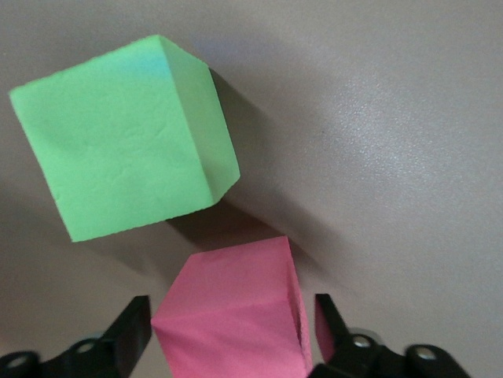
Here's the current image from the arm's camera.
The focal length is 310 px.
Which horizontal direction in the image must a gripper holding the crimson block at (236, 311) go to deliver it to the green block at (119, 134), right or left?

left

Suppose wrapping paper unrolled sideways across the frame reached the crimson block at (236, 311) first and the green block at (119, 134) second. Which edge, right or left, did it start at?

right

